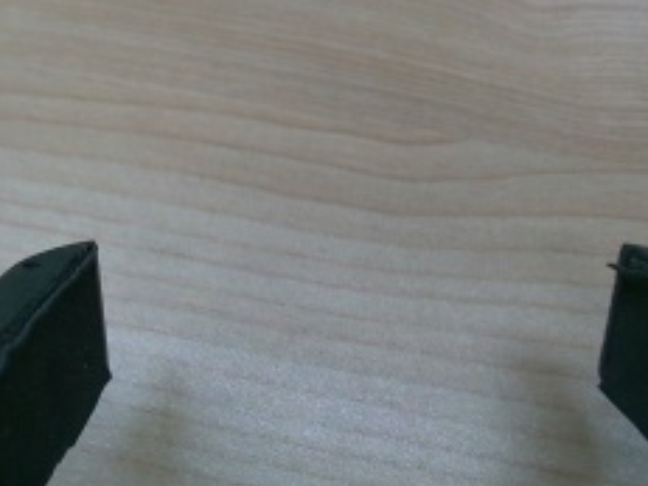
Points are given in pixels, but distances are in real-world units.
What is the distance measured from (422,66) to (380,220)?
4.5 cm

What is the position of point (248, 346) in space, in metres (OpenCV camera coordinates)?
(-0.015, 0.020, 0.118)

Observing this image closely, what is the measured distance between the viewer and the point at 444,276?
0.13 meters

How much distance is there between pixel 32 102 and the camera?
0.14 m

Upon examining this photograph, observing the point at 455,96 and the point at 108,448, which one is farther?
the point at 455,96

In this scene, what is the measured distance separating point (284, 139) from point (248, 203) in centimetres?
1.9

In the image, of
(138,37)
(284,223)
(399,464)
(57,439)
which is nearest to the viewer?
(57,439)

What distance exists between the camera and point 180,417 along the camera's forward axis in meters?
0.11

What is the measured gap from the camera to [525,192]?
13.5 cm

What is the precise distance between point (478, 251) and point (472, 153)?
0.081ft

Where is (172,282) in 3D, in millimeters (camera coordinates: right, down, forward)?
(-31, 8, 124)

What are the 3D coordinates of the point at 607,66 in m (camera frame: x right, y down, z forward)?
(0.069, -0.043, 0.151)

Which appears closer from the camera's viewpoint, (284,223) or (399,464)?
(399,464)

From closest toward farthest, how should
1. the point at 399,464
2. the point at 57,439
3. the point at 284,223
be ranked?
the point at 57,439
the point at 399,464
the point at 284,223

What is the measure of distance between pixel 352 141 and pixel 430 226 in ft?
0.09

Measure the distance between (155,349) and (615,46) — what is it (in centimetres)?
13.2

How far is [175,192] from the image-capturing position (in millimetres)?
134

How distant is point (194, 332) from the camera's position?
0.392 feet

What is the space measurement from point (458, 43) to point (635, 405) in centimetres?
10.0

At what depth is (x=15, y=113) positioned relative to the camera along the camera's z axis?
0.470ft

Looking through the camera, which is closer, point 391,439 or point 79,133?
point 391,439

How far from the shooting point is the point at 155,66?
0.492 feet

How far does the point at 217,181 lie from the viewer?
5.32 inches
